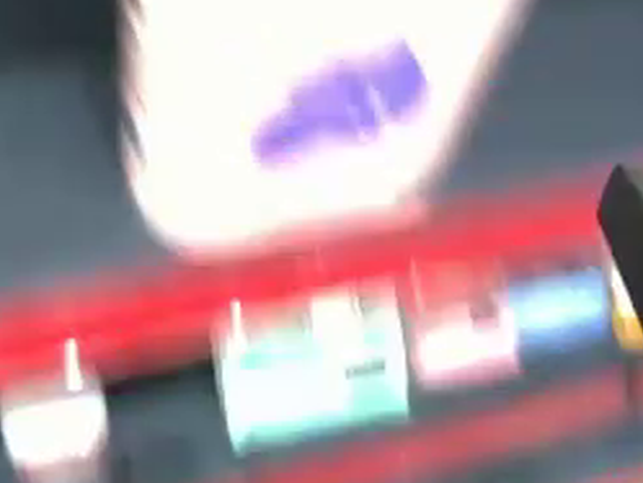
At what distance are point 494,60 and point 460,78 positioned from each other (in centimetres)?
15.5

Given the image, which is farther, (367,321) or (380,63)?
(367,321)

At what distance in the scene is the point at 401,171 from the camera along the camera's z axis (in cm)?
39.2

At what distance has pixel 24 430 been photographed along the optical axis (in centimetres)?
65.7

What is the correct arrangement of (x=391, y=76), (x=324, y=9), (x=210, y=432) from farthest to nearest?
1. (x=210, y=432)
2. (x=391, y=76)
3. (x=324, y=9)

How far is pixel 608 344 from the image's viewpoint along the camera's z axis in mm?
932

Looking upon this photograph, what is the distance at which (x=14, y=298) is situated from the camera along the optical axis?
0.361 m

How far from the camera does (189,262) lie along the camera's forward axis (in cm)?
39.1

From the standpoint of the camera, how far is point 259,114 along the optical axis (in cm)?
32.0

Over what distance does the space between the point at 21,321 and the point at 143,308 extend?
0.055 meters

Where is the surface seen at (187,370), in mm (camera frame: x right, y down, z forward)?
(-131, 126, 811)

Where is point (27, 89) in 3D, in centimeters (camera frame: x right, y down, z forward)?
(-15.6, -8.1, 43.2)

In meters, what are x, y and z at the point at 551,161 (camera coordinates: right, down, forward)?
(0.119, -0.042, 0.461)

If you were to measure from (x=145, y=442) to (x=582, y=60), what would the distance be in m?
0.486

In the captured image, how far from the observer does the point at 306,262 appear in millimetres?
409

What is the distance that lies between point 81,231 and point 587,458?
1092mm

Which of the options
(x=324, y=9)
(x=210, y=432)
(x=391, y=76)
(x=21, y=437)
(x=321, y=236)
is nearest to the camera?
(x=324, y=9)

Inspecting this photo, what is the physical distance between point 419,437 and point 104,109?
0.512 m

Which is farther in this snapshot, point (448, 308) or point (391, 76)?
point (448, 308)

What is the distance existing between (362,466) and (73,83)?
1.635ft

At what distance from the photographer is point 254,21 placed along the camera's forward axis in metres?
0.282

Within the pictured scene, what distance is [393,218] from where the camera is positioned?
0.422m

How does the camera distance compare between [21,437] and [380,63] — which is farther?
[21,437]
